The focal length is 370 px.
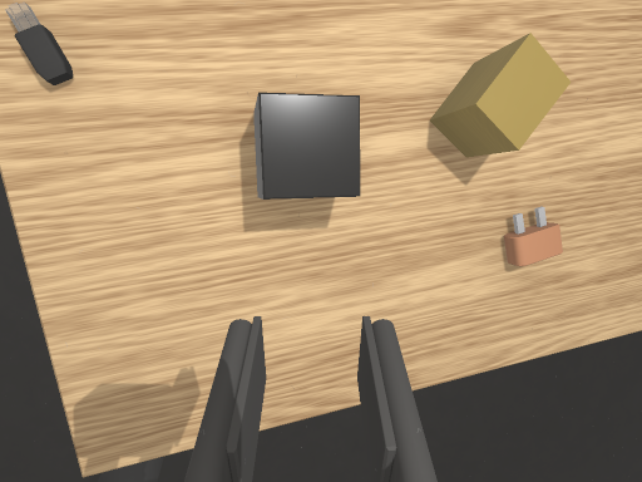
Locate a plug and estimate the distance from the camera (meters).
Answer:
(39, 45), 0.216 meters

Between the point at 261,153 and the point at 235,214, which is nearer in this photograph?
the point at 261,153

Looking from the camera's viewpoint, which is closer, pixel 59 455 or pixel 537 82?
pixel 537 82

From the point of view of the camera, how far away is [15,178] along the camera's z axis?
23.5 cm

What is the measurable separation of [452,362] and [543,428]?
48.60 inches

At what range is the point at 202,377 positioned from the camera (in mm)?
279

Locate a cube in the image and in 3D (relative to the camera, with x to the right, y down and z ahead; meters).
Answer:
(307,146), at (-0.008, -0.055, 0.214)

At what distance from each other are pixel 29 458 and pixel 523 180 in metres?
1.202

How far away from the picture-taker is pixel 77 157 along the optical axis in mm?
241

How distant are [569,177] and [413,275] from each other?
16.9cm

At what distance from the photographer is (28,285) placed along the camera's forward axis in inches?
33.23

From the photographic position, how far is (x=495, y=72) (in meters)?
0.242

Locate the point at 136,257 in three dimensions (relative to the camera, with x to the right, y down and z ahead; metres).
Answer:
(-0.129, 0.012, 0.257)

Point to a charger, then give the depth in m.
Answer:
(532,240), 0.304 m

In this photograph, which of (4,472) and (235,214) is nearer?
(235,214)

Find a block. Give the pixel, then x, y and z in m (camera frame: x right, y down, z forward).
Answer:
(502, 99), at (0.117, -0.091, 0.238)

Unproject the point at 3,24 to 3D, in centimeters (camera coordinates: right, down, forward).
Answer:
(-19.1, -13.0, 22.2)

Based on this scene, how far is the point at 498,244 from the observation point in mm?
321

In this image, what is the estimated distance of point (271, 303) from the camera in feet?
0.928

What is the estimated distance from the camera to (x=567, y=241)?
1.105ft

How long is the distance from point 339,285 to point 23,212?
220mm
